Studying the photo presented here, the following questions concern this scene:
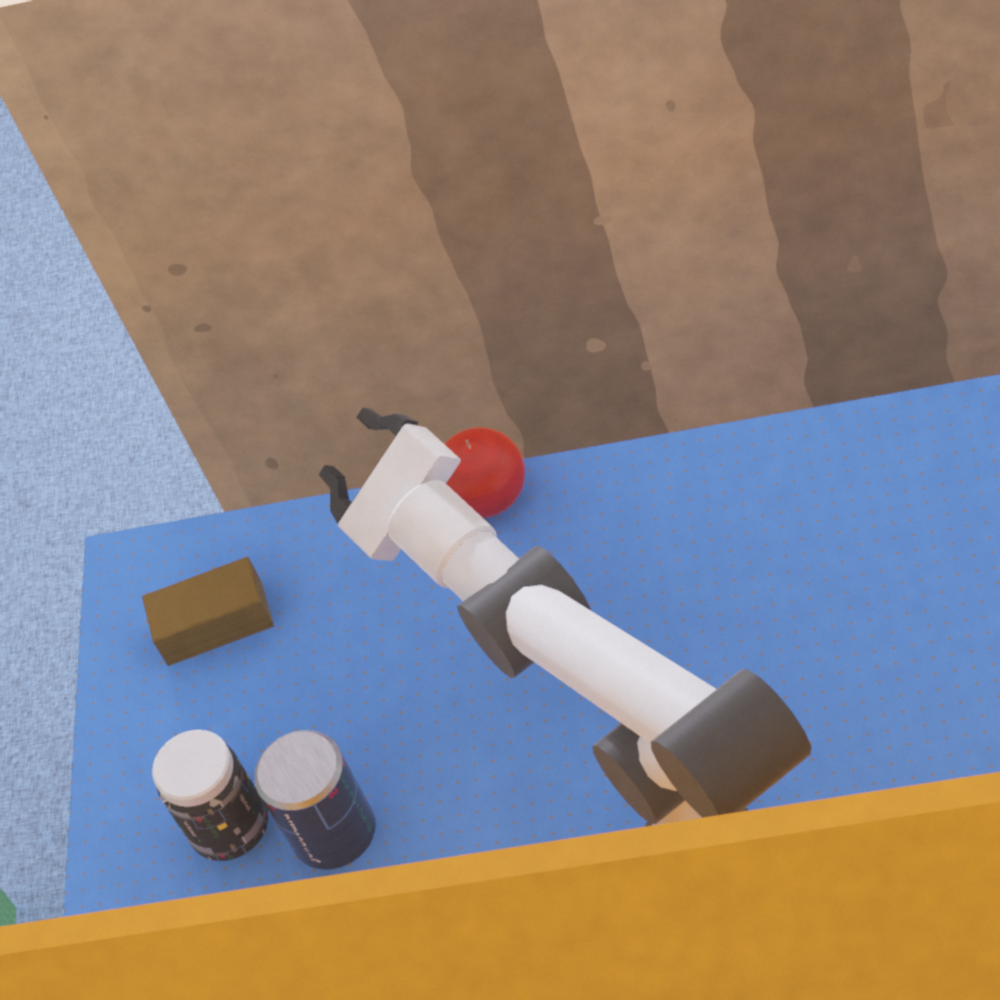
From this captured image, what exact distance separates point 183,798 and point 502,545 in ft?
1.08

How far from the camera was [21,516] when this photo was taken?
3.48m

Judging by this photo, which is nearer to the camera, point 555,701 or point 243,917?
point 243,917

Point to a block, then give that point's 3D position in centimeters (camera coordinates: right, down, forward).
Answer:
[207, 611], at (-25.6, 9.8, 241.9)

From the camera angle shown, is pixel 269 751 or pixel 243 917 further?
pixel 269 751

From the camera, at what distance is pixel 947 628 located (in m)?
2.29

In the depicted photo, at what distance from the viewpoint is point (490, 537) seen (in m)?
2.26

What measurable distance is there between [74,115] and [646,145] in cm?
54.6

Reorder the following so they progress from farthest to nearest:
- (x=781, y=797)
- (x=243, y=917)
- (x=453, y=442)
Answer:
(x=453, y=442), (x=781, y=797), (x=243, y=917)

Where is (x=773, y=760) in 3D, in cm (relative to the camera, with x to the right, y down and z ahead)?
(18.4, 17.5, 186.1)

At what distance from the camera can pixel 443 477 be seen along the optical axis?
2.31 meters

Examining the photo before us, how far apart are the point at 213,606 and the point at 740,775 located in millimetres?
709

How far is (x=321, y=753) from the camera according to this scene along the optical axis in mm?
2225

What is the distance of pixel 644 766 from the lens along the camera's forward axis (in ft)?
6.64

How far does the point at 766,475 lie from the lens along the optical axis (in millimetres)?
2420

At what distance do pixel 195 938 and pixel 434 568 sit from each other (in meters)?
0.59

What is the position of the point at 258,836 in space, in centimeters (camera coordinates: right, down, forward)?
(-20.2, 28.1, 231.0)

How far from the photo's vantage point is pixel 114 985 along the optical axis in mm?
1769
